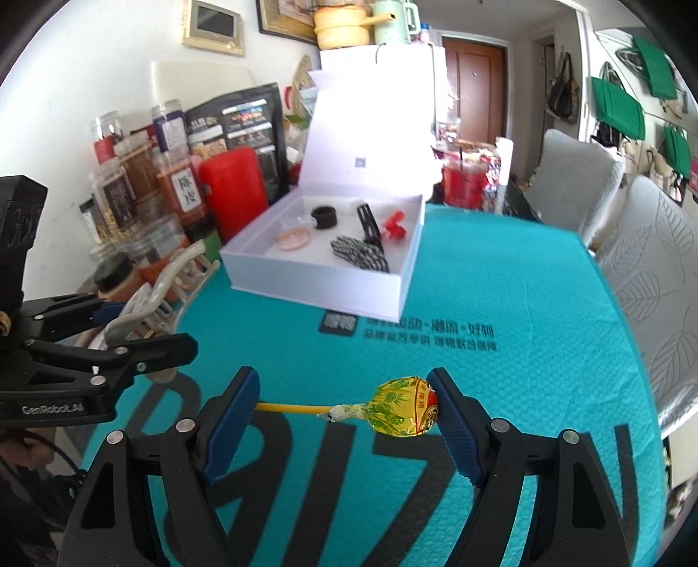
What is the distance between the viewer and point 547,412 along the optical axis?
17.2cm

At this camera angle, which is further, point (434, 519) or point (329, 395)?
point (329, 395)

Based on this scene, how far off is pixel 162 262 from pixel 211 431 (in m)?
0.288

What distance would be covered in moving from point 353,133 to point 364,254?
0.249 metres

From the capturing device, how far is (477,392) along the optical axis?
7.93 inches

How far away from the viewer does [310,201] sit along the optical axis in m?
0.458

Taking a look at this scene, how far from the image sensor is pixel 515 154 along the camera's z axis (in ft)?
8.371

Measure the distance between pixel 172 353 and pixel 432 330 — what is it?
22.8 centimetres

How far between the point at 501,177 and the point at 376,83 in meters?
0.421

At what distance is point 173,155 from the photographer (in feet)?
0.913

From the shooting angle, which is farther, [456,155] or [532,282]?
[456,155]

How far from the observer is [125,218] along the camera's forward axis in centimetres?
27.1

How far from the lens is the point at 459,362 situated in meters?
0.227

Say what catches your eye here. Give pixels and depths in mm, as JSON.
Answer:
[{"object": "lollipop", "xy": [404, 412], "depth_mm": 88}]

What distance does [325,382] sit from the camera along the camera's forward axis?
0.746 feet

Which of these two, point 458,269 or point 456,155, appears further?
point 456,155

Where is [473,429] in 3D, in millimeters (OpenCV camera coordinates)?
(40, 41, 69)

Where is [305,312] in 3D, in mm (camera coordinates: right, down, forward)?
(-41, 17, 293)
